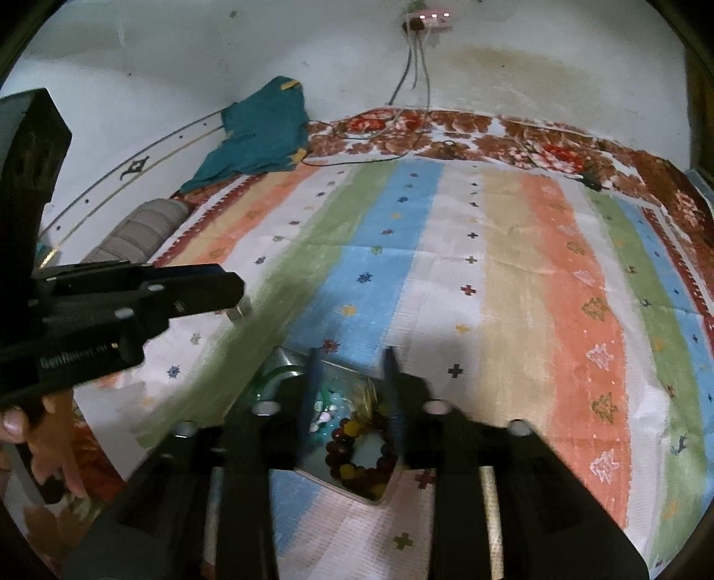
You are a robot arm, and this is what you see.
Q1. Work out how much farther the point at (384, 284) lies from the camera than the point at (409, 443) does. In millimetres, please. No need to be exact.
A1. Relative to the camera, the point at (384, 284) is deeper than the point at (409, 443) by 292 mm.

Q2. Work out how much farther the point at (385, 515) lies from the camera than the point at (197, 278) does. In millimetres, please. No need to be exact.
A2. Relative to the camera, the point at (385, 515) is deeper than the point at (197, 278) by 53 mm.

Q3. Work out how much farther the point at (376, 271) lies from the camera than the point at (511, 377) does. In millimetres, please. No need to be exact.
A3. Relative to the camera, the point at (376, 271) is deeper than the point at (511, 377) by 146 mm.

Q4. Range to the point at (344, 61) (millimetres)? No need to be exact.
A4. The point at (344, 61) sits 765 mm from the camera.

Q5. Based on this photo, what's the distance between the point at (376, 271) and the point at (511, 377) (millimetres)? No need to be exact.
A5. As the crow flies, the point at (376, 271) to the point at (511, 377) is 226 mm.

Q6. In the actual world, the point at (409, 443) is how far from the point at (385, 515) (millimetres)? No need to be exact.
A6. Straight-line distance, the point at (409, 443) to the point at (385, 515): 165 mm.

